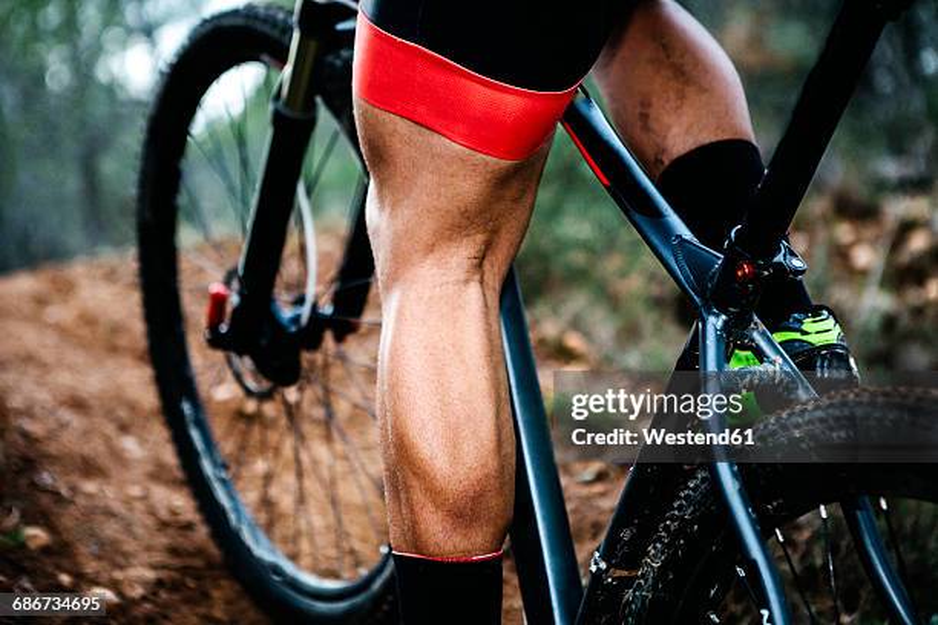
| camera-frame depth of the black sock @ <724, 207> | 124.4 centimeters |
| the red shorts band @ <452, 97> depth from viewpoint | 106.1 centimeters |
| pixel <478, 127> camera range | 106.7 centimeters |
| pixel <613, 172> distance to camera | 120.0 centimeters |
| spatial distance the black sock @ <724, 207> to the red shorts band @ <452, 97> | 32.0 centimeters |
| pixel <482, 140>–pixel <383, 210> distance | 11.6 centimeters |
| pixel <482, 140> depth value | 107.2 centimeters |
